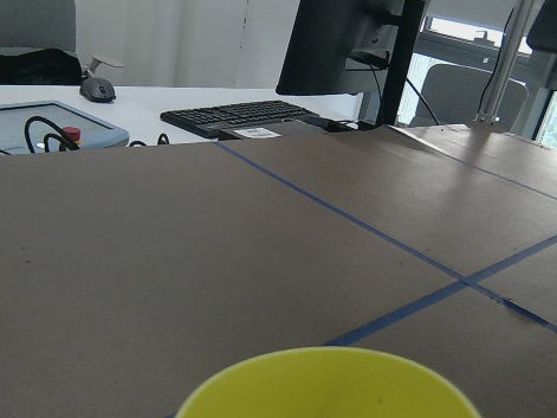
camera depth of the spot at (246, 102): 58.7 inches
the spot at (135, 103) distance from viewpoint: 49.8 inches
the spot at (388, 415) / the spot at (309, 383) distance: 1.0 inches
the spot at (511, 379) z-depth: 15.0 inches
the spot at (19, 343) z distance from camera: 12.7 inches
